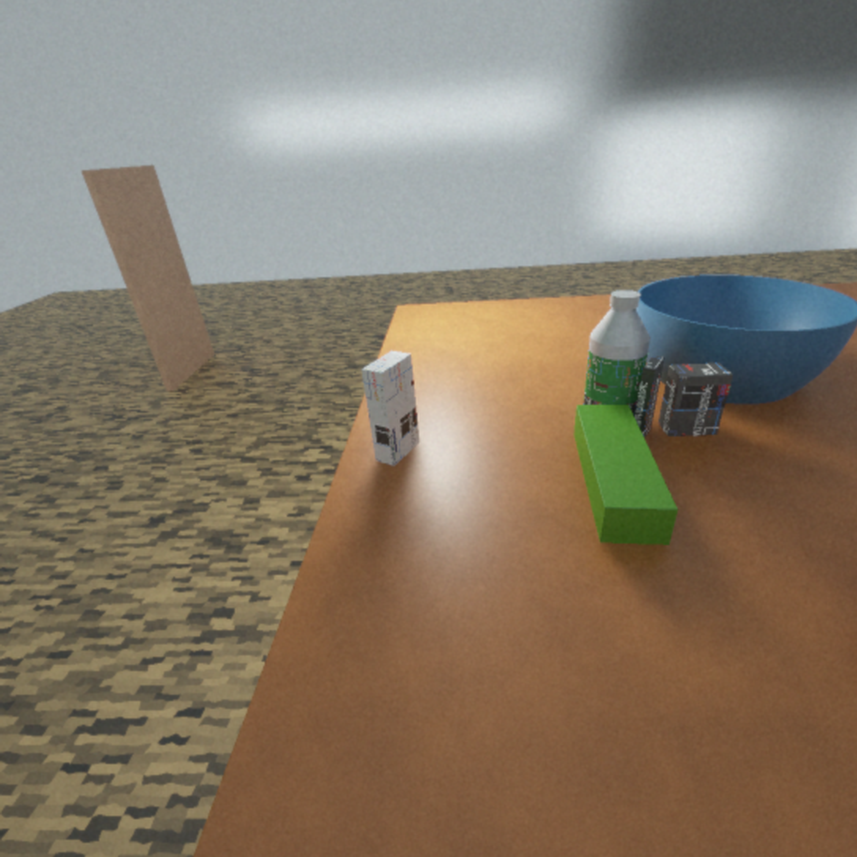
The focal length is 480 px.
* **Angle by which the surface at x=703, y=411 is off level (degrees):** 90
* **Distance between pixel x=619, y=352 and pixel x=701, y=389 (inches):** 4.0
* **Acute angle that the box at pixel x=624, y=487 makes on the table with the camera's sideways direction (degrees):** 83
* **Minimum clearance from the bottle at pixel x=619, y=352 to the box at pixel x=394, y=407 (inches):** 8.2
